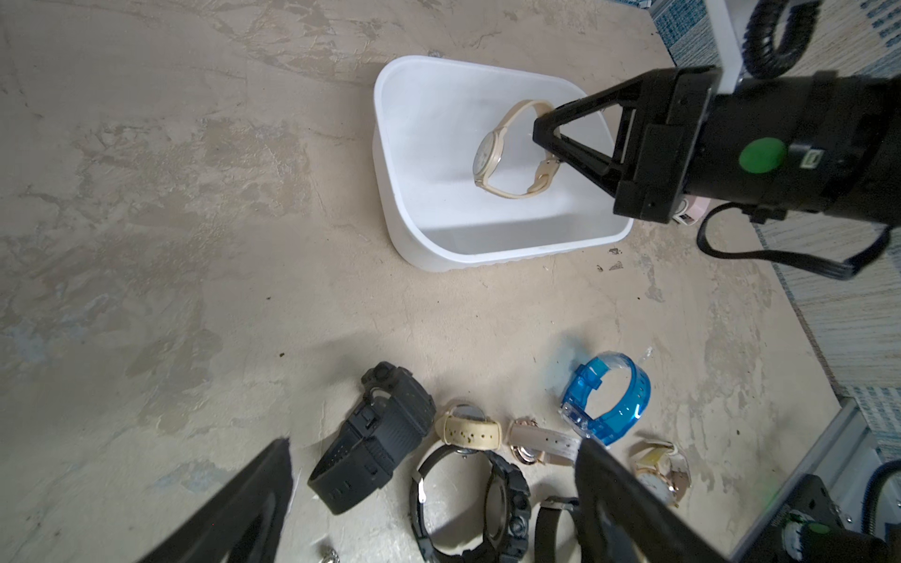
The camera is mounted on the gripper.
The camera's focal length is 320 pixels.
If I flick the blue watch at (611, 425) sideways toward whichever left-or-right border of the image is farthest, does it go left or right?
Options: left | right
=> left
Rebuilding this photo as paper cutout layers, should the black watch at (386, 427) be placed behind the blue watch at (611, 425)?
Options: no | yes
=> no
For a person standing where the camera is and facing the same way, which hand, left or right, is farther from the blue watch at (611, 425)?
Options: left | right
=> left
